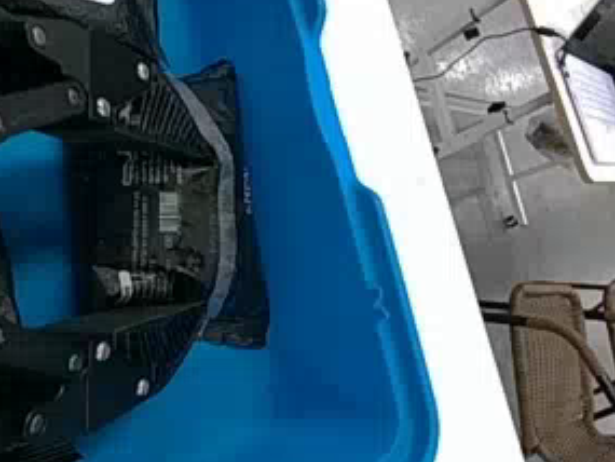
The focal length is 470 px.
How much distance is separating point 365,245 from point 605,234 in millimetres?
3492

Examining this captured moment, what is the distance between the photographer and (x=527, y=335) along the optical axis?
3.587 feet

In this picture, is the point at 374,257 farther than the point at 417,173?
No

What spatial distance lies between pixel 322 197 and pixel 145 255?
7.7cm

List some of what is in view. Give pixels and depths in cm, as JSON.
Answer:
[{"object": "black packet", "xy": [149, 219], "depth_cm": 18.2}]

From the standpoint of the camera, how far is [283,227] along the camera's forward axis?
0.747ft

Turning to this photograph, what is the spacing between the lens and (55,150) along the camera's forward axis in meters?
0.20

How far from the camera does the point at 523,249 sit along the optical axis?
2.13 metres

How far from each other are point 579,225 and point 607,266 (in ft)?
1.42

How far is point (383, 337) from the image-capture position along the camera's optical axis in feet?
0.64

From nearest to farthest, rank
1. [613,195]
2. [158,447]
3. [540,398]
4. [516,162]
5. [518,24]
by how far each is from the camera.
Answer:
[158,447], [540,398], [516,162], [518,24], [613,195]

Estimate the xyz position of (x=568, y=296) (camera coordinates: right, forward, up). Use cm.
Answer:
(74.0, 125.7, -18.7)

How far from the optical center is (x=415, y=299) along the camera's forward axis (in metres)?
0.33

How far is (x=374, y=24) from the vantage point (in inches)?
15.20

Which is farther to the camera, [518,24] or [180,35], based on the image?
[518,24]

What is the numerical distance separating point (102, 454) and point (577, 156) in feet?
3.00

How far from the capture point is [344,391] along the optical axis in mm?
210

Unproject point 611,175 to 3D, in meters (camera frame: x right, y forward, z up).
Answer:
(0.638, 0.918, 0.116)
